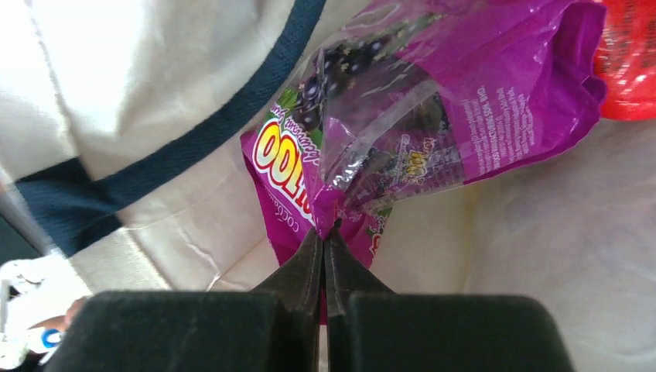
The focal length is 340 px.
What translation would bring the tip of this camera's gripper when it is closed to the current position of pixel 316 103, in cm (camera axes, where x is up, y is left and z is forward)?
(5.7, -0.2, 0.6)

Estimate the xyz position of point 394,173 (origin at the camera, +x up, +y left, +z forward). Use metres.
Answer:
(0.006, -0.026, 0.133)

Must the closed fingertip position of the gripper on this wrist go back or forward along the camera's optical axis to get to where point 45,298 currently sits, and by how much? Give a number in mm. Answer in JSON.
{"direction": "forward", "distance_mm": 652}

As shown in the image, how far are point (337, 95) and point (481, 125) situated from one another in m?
0.058

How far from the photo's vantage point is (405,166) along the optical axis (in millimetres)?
133

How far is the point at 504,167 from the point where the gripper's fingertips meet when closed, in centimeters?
8.8

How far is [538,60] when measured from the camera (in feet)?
0.387

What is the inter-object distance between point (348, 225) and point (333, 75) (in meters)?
0.066

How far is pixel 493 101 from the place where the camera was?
0.405 ft

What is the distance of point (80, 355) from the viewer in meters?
0.030

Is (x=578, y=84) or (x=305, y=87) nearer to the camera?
(x=578, y=84)

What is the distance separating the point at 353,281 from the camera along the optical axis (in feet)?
0.278

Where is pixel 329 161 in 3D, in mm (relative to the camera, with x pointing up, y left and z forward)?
(11, 0, 130)

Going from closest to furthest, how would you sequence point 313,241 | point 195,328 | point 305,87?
point 195,328 < point 313,241 < point 305,87

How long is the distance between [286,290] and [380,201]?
0.070 meters

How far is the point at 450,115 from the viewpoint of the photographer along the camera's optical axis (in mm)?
125

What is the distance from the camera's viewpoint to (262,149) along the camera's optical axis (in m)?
0.179

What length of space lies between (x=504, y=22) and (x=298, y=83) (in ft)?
0.319

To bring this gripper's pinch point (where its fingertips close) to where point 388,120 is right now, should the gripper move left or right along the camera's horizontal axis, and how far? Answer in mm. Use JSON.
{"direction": "right", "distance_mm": 30}

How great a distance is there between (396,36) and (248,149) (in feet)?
0.317

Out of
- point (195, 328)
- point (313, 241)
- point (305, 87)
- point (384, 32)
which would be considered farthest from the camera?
point (305, 87)

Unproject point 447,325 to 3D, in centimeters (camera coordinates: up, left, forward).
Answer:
(-1.3, -1.1, 3.2)

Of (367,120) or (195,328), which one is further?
(367,120)

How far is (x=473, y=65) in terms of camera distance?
118 mm

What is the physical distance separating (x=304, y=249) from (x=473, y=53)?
0.297ft

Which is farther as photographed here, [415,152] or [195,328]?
[415,152]

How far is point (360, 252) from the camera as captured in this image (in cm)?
14.4
